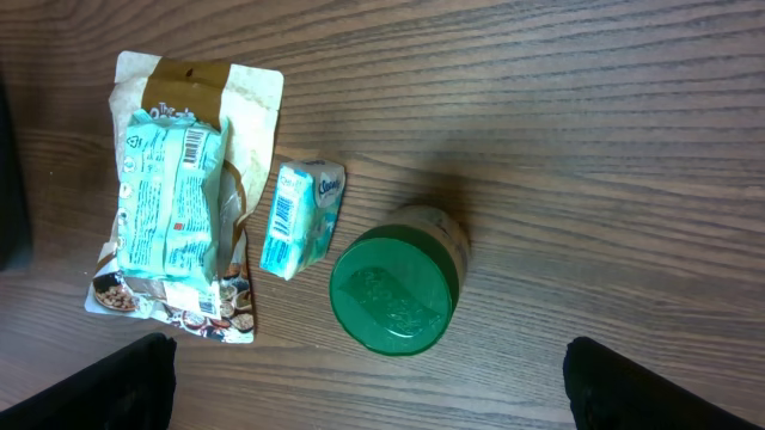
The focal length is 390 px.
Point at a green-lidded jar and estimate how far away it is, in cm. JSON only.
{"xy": [397, 280], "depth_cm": 19.2}
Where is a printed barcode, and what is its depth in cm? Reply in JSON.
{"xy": [195, 135], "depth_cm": 27.6}
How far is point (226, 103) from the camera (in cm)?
28.4
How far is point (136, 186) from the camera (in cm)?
27.9
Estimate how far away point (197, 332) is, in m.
0.329
